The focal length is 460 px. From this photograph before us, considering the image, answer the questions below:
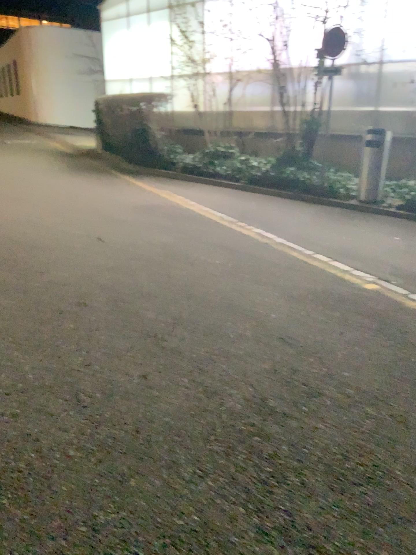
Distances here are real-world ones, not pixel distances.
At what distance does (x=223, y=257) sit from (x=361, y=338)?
1.79 metres

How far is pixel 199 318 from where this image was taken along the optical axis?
331 cm

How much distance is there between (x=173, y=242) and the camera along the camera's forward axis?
16.2 feet

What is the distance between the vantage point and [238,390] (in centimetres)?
251

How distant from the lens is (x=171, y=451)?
205 cm

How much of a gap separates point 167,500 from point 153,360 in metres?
1.05

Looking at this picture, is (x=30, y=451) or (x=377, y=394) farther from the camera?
(x=377, y=394)

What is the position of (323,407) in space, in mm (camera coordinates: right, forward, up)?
(599, 2389, -704)

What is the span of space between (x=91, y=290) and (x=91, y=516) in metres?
2.19

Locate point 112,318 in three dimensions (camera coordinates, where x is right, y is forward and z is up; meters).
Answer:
(-0.67, 3.26, -0.33)

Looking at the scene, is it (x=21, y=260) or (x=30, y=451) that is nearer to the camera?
(x=30, y=451)

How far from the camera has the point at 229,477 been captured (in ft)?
6.28

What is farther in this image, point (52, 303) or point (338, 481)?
point (52, 303)

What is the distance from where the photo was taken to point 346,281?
13.6 ft

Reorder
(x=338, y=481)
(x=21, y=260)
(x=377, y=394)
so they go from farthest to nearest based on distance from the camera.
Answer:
(x=21, y=260), (x=377, y=394), (x=338, y=481)

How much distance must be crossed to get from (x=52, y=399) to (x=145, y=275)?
1.82 meters

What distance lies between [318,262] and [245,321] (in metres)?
1.61

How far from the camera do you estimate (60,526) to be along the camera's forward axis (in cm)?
167

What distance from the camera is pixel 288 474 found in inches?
76.5

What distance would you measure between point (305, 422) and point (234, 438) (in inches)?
15.0

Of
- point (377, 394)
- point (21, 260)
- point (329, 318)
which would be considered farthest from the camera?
point (21, 260)

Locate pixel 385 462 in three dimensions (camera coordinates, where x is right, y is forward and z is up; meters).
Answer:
(0.78, 2.02, -0.83)

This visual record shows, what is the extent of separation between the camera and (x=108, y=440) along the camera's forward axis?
2.10m
